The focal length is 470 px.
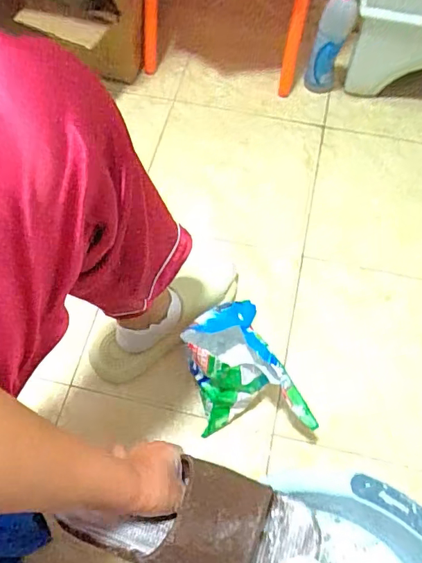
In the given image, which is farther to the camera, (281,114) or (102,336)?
(281,114)

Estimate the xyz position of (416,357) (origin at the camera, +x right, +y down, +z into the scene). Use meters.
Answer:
(0.325, 0.121, 0.748)

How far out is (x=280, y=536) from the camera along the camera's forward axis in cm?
45.8

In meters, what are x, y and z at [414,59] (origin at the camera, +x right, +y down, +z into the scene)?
(0.366, -0.400, 0.881)

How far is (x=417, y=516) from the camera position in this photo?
496mm

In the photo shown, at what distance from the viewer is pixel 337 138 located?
3.121 feet

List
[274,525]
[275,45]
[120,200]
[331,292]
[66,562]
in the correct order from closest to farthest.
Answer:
[120,200] < [274,525] < [66,562] < [331,292] < [275,45]

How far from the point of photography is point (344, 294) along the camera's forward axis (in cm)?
80.0

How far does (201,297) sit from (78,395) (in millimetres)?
244

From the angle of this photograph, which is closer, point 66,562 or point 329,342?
point 66,562

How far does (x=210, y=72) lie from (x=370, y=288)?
57.5cm

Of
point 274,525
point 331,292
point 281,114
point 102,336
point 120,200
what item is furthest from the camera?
point 281,114

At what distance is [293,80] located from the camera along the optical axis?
1002 mm

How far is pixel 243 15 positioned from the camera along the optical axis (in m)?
1.14

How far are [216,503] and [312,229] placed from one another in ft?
1.79

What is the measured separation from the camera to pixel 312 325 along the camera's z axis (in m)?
0.78

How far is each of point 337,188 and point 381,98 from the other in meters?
0.23

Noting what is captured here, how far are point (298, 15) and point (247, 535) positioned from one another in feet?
3.10

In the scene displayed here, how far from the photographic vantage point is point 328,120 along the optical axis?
95.9cm

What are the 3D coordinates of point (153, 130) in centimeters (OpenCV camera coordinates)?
(-12.5, -32.5, 102.4)

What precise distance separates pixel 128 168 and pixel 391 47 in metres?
0.71

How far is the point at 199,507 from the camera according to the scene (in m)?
0.43

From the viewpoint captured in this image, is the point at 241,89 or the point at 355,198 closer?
the point at 355,198
